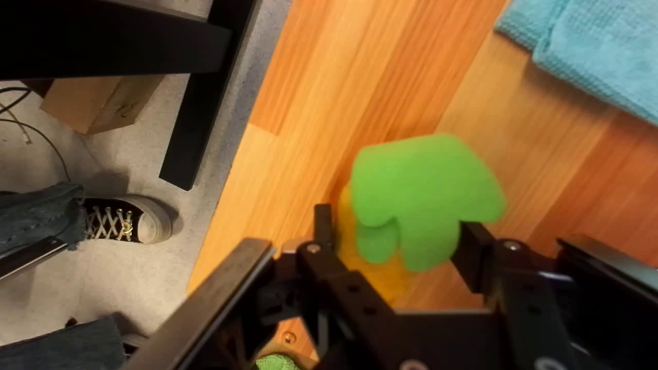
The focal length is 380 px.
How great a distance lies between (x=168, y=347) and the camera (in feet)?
0.253

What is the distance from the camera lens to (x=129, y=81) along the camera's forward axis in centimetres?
67.4

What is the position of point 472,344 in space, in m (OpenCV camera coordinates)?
(0.031, 0.035, 0.082)

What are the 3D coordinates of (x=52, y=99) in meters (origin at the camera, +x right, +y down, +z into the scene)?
(-0.476, -0.148, 0.652)

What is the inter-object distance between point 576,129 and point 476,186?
0.064 metres

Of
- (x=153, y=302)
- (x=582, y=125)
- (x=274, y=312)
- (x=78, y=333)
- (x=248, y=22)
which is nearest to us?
(x=274, y=312)

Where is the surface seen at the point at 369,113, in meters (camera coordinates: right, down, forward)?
(0.019, -0.034, 0.178)

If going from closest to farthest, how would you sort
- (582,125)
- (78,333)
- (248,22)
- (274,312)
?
(274,312) < (582,125) < (248,22) < (78,333)

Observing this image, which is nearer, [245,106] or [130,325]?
[245,106]

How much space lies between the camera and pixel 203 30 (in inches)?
23.17

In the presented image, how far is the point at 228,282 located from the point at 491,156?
13.2 centimetres

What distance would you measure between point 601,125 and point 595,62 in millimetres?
32

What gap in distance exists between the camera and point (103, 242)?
3.067 feet

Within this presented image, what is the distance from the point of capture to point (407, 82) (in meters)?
0.172

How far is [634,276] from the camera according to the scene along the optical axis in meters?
0.099

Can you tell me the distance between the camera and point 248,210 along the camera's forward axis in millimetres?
201

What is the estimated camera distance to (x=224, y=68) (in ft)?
2.414

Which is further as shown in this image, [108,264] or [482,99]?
[108,264]

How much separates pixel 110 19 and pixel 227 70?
356 mm

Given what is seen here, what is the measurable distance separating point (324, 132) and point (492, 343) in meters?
0.124

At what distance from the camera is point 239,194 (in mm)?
199

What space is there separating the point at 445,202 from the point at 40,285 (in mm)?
1216
